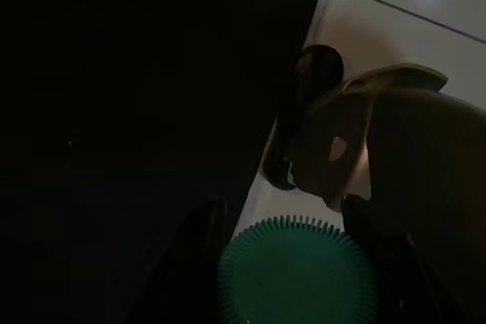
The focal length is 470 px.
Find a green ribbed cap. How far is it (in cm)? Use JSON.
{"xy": [297, 286], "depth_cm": 8.3}
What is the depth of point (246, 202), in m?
0.571
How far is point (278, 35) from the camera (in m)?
0.535
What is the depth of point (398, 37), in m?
0.577
